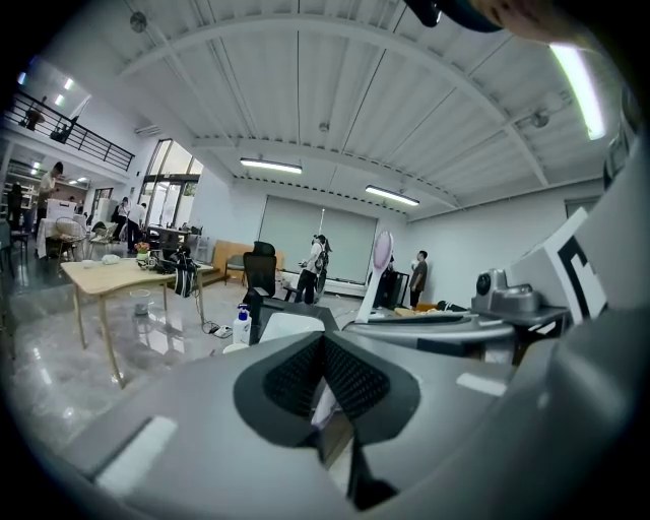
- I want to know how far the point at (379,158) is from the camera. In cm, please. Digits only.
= 226
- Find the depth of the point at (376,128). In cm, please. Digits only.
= 162
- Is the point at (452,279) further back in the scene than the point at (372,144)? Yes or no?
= Yes.
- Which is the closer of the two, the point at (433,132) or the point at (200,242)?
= point at (433,132)
